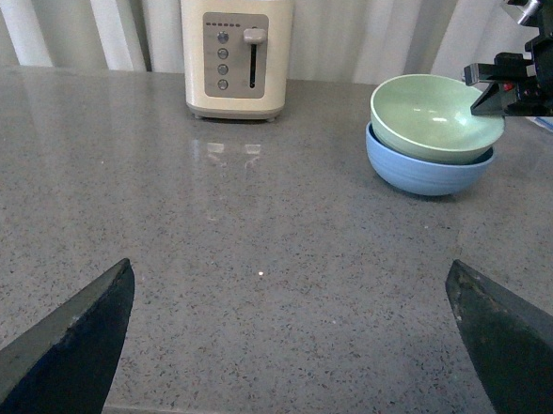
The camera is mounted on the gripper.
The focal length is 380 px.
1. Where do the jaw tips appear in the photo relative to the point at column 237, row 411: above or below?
In the photo, the jaw tips are above the point at column 237, row 411.
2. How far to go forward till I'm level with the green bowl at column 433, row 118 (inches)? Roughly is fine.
14 in ahead.
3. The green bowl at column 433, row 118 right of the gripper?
yes
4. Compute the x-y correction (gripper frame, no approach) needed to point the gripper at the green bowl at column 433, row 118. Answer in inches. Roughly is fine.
Move 8 in to the right and 3 in down.
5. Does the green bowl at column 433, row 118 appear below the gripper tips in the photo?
No.
